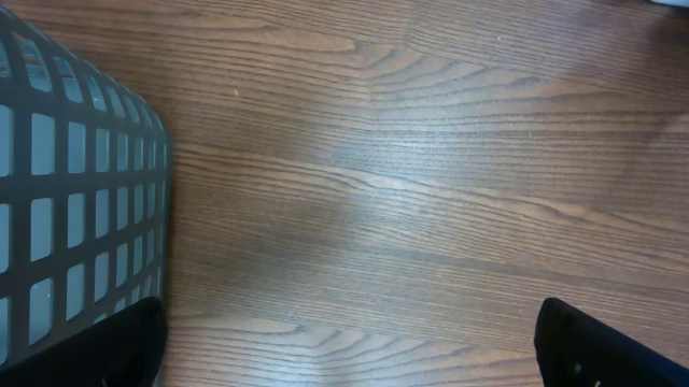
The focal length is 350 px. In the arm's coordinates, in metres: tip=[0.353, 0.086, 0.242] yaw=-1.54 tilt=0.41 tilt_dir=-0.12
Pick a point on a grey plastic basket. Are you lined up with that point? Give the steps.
Grey plastic basket: pixel (87, 144)
Where the gripper would land: (328, 215)
Gap right in the picture ≈ -0.125 m
Gap up in the picture ≈ 0.054 m
Picture right, in the arm's axes = (cos(yaw), sin(yaw)) = (cos(-1.54), sin(-1.54)) = (0.031, -1.000)
Picture up, in the arm's axes = (-sin(yaw), cos(yaw)) = (1.000, 0.031)
Move = gap right × picture right + gap up × picture up = -0.125 × (0.031, -1.000) + 0.054 × (1.000, 0.031) = (0.050, 0.127) m
New position = tip + move = (0.353, 0.086) + (0.050, 0.127) = (0.403, 0.213) m
Distance to move = √(0.050² + 0.127²) = 0.136 m
Lined up (within 0.02 m)? 0.136 ≥ 0.02, so no
